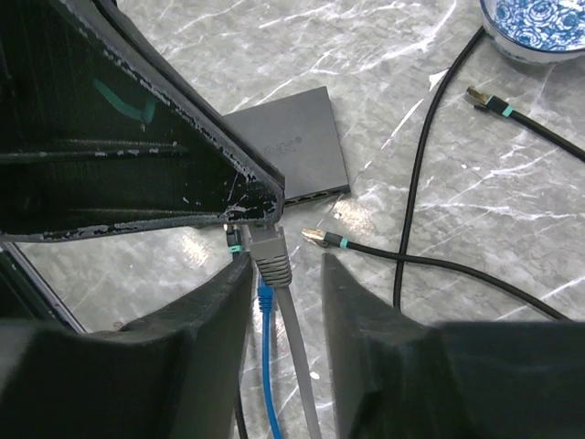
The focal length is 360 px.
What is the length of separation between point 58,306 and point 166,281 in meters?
0.13

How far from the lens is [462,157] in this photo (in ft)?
1.05

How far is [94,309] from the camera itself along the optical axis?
369 mm

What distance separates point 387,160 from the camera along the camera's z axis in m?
0.33

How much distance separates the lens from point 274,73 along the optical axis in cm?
37.7

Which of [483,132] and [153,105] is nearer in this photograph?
[153,105]

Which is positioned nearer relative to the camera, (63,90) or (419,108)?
(63,90)

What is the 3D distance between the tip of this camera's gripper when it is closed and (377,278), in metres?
0.19

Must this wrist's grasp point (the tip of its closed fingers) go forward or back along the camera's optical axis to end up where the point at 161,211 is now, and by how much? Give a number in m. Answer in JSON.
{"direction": "back", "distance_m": 0.035}

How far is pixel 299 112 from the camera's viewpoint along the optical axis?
335 mm

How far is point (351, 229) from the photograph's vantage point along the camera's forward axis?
1.078 feet

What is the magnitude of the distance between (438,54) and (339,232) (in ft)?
0.65

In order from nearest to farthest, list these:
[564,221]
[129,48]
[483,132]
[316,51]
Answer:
[129,48]
[564,221]
[483,132]
[316,51]

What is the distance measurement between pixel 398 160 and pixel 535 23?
0.17 metres

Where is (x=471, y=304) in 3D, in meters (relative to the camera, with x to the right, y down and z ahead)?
(0.142, 0.071, 0.296)

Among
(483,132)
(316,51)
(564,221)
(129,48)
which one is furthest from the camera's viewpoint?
(316,51)

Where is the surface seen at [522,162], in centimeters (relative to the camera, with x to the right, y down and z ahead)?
(19.3, -4.8, 30.9)

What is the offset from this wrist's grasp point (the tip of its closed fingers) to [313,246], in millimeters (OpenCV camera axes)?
(19, 8, 184)

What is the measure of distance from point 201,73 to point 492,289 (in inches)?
14.18

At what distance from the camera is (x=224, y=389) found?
9.8cm

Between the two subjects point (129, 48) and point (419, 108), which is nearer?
point (129, 48)

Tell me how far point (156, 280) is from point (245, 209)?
0.28 meters

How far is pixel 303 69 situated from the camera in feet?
1.22

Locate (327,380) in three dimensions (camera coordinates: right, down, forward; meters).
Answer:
(0.024, 0.140, 0.308)

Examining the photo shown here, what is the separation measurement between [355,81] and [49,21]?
30.4 centimetres

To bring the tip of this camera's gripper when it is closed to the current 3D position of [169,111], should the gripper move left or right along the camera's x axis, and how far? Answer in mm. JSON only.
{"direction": "left", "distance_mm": 31}

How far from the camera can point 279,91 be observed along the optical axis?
14.65 inches
